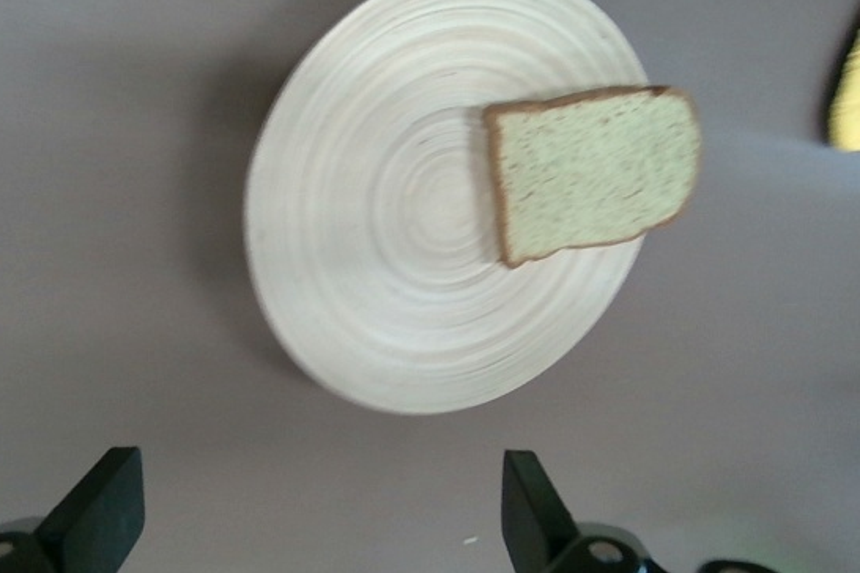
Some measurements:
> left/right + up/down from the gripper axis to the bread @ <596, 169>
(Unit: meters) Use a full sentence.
It's 0.173 meters to the right and 0.099 meters up in the gripper's frame.
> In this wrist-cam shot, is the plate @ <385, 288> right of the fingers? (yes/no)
Yes.
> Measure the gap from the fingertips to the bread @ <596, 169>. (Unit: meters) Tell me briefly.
The bread @ <596, 169> lies roughly 0.334 meters from the fingertips.
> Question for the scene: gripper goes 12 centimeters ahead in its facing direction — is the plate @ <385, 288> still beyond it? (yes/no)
Yes.
